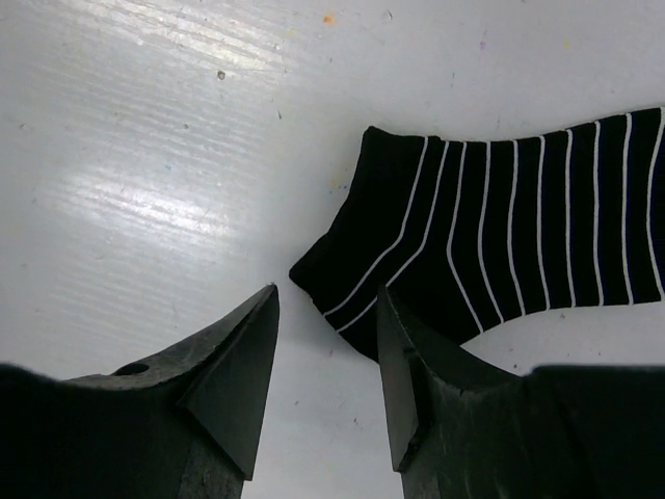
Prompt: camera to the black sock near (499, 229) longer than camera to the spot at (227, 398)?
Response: yes

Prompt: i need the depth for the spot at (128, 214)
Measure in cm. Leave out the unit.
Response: 16

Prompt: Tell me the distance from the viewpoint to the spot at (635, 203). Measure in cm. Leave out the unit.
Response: 17

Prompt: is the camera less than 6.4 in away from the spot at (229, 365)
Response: yes

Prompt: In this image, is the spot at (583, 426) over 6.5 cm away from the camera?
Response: no

